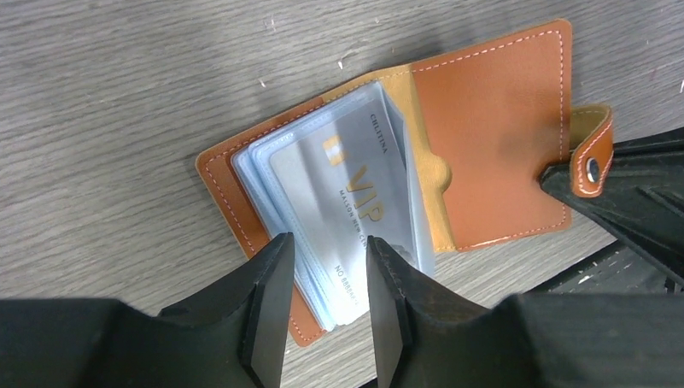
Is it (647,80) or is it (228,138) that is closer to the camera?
(228,138)

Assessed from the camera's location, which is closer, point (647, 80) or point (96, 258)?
point (96, 258)

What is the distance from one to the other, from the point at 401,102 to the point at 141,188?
0.11 metres

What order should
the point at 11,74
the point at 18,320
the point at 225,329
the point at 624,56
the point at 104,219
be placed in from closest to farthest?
the point at 18,320 < the point at 225,329 < the point at 11,74 < the point at 104,219 < the point at 624,56

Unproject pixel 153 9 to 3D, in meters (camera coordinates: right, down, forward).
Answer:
(-0.066, -0.064, 0.127)

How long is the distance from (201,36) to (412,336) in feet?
0.42

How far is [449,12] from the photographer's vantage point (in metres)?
0.17

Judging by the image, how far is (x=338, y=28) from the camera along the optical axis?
15.4 centimetres

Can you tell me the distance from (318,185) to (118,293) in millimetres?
93

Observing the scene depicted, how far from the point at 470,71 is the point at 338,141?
59 millimetres

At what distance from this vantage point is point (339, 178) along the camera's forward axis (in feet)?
0.51

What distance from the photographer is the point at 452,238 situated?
191 millimetres

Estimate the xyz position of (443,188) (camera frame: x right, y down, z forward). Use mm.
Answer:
(48, -3, 177)

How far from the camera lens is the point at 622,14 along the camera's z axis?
0.22 metres

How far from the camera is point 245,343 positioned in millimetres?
68

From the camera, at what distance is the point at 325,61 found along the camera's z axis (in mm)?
156

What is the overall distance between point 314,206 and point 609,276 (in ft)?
0.83

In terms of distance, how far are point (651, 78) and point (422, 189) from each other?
0.19 meters

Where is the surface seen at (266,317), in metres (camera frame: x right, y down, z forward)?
(-0.018, 0.029, 0.086)

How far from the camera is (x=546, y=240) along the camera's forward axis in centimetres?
24.3

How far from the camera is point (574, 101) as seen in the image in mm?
219

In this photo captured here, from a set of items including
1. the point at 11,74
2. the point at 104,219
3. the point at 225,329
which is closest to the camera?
the point at 225,329

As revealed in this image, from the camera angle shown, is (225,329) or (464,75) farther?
(464,75)
